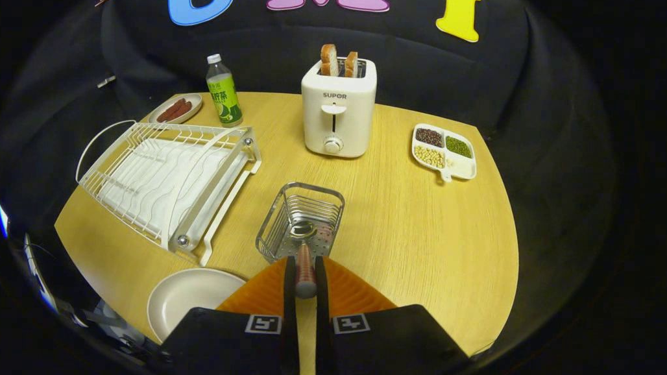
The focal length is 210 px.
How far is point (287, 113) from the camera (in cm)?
51.7
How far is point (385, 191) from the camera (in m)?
0.326
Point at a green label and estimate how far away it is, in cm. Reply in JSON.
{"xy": [222, 88], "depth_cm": 41.0}
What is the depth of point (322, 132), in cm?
35.5
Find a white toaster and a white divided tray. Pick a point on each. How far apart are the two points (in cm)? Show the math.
White toaster: at (338, 96), depth ≈ 29.5 cm
White divided tray: at (459, 165), depth ≈ 33.9 cm
Offset in the image plane ≈ 27.4 cm
Depth offset = 33.9 - 29.5 = 4.4 cm
Total distance = √(offset in the image plane² + depth offset²) = √(27.4² + 4.4²) = 27.8 cm
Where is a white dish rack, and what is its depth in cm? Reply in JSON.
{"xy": [165, 178], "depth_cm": 36.5}
